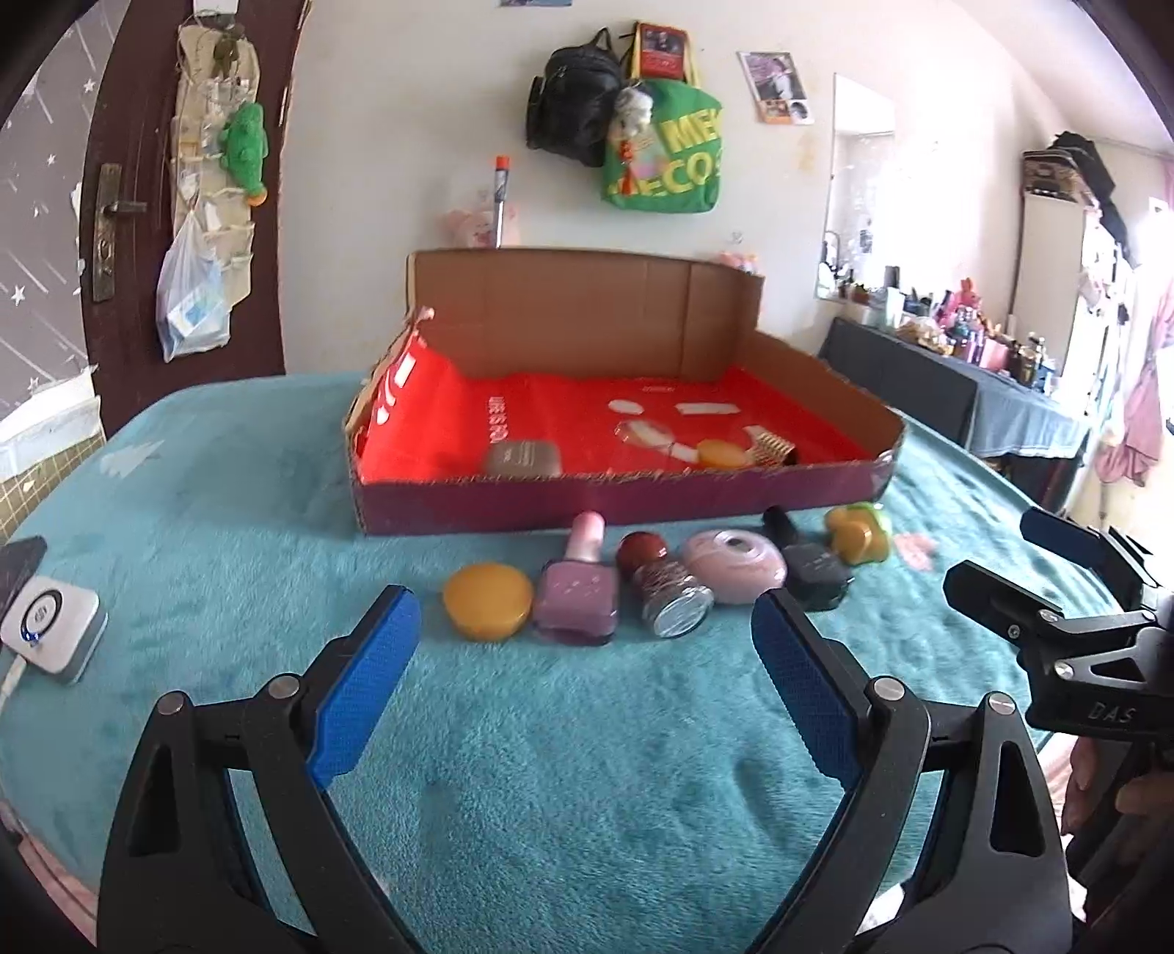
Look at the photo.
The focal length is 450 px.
The span of the pink polish bottle from edge to edge is 33 mm.
As for the red-lined cardboard box and the pink polish bottle, the farther away is the red-lined cardboard box.
Going straight from the red-lined cardboard box located at x=532, y=346 to the pink polish bottle located at x=577, y=601 covers 325 mm.
